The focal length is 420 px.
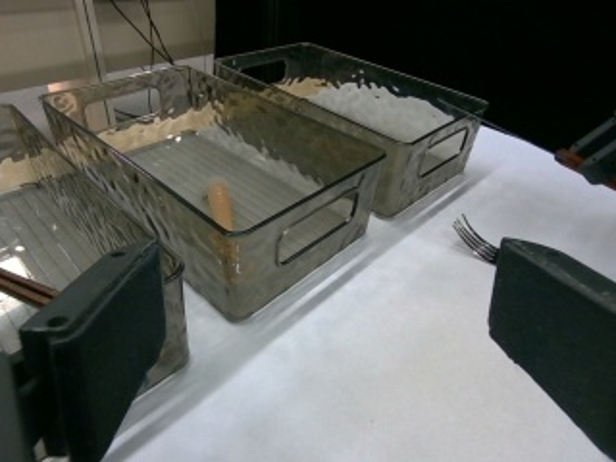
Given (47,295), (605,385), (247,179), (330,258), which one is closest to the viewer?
(605,385)

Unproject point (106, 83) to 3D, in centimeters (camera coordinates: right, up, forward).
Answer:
(-18.9, 13.8, 38.3)

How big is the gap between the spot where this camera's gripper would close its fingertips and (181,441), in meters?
0.156

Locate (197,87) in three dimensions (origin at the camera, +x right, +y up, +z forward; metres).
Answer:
(-0.119, 0.154, 0.444)

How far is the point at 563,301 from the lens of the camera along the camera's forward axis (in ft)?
0.249

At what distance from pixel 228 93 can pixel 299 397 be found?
30.2 cm

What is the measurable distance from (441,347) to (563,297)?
210 millimetres

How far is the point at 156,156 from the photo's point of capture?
431 millimetres

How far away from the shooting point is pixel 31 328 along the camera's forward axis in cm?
6.0

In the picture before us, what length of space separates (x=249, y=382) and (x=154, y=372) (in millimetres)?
53

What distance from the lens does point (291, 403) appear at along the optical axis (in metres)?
0.231

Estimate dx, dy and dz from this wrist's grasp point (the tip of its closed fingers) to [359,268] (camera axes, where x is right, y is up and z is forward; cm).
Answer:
(3.2, -2.3, 21.3)

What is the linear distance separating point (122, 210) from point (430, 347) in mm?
208

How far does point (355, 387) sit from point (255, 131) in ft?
0.865

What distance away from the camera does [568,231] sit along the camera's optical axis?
389mm

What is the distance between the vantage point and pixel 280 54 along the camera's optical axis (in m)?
0.519

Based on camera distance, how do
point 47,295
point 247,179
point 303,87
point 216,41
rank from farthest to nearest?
point 216,41, point 303,87, point 247,179, point 47,295

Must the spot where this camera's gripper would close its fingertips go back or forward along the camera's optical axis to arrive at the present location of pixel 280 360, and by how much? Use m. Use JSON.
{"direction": "forward", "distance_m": 0.140}

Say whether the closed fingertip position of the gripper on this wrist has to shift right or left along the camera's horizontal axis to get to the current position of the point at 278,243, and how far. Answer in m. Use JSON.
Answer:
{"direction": "left", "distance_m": 0.025}

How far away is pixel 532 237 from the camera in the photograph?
1.239ft

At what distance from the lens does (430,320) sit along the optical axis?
289 millimetres

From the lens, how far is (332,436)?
21.9 centimetres

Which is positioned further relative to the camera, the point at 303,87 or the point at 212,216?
the point at 303,87

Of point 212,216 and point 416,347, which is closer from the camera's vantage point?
point 416,347

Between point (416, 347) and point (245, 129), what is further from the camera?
point (245, 129)

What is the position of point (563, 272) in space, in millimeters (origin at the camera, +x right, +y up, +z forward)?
(47, -8, 78)

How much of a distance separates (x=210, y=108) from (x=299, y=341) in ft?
0.940
